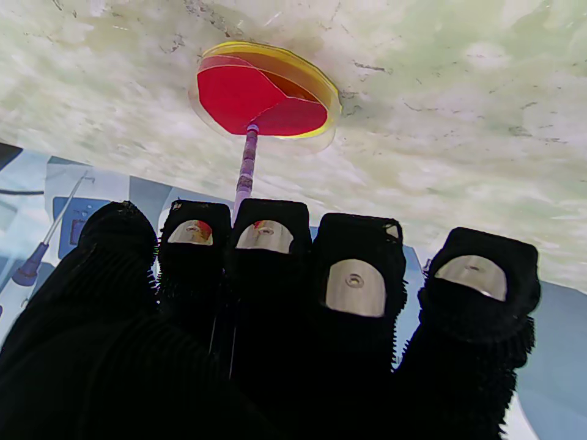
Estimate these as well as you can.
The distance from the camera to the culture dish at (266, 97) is 17.3 cm.
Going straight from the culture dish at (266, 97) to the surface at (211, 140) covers 10.7 cm.
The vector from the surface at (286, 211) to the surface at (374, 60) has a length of 10.0 cm.
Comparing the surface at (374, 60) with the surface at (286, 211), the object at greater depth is the surface at (374, 60).
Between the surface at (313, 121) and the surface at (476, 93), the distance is 7.7 cm.
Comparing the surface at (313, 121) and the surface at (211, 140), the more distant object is the surface at (211, 140).
